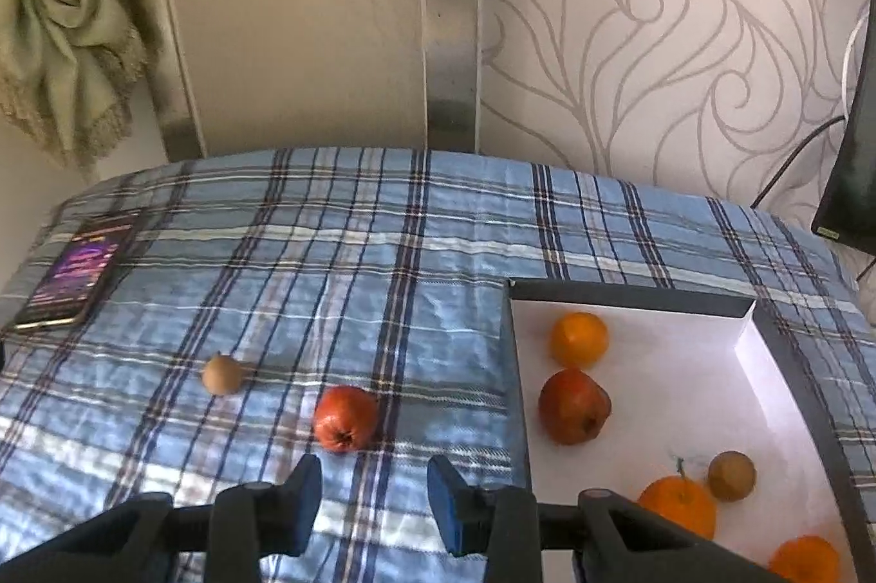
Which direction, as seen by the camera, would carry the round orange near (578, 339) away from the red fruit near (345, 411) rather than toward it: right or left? Right.
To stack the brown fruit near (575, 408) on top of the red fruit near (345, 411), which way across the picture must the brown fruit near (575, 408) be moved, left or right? Left.
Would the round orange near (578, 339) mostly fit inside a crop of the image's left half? No.
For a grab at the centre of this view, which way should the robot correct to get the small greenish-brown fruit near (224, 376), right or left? Left.
